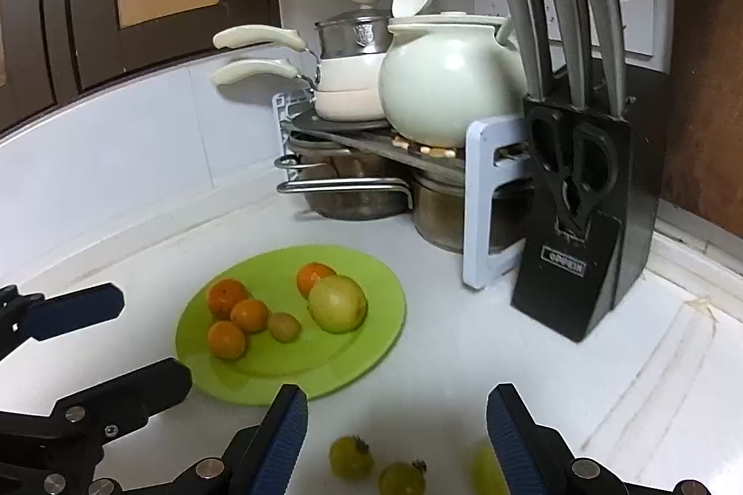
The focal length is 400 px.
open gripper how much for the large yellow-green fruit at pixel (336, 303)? 50 millimeters.
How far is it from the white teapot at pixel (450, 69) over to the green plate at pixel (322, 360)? 267 millimeters.
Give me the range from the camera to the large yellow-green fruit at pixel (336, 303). 322 millimeters.
